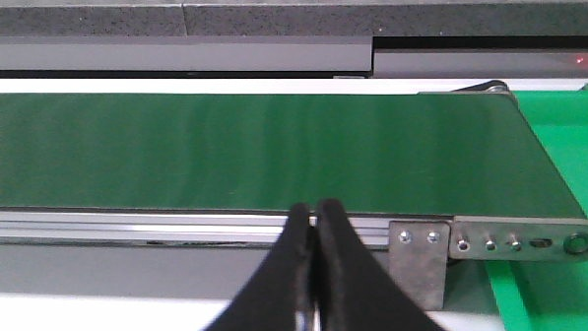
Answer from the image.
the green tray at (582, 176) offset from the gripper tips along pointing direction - 271 mm
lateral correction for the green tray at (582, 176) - right
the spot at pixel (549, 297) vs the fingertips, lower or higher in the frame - lower
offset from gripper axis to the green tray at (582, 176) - 224 mm to the right, then 130 mm down
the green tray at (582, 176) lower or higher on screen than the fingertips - higher
